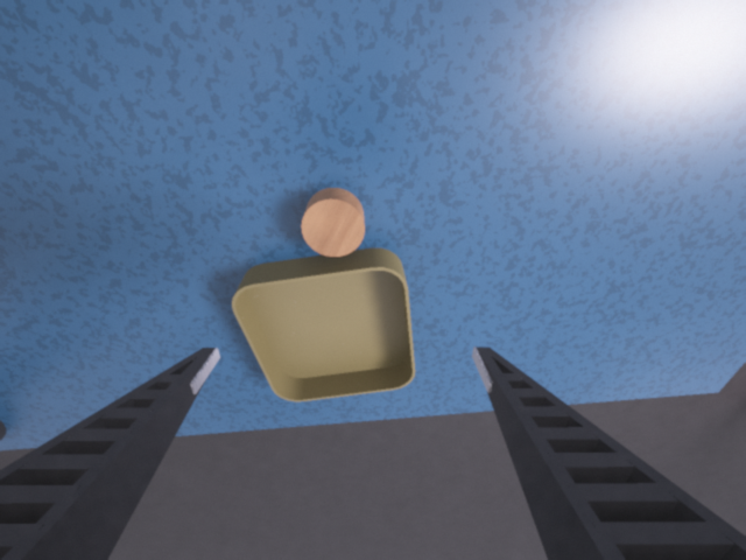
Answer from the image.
At what distance from the camera does the cylinder located at column 333, row 222 appear? Tell me briefly.
Estimated at 20.0cm.
Which direction, left or right, aligns the end effector with the surface at column 7, row 404? Tell me briefly.
Hmm, left.
How far should the fingers shift up or down, in the wrist frame, to be in line with the cylinder located at column 333, row 222? Answer in a sentence.
You need 2.0cm up.
Would the gripper have to move left or right to meet the cylinder located at column 333, row 222? Tell me briefly.
Should be left.
What is the distance that the fingertips are from the tray located at column 329, row 323? Answer in a sentence.
That's about 15.9cm.
I need the offset from my fingertips to the surface at column 175, row 41 along my own left/right, up/down and forward/back axes. Tell me briefly.
Estimate: 9.1cm to the left, 11.4cm up and 10.7cm forward.
What is the lateral distance, with direction, from the gripper tips to the surface at column 574, row 224? Tell me briefly.
Maybe 15.8cm to the right.
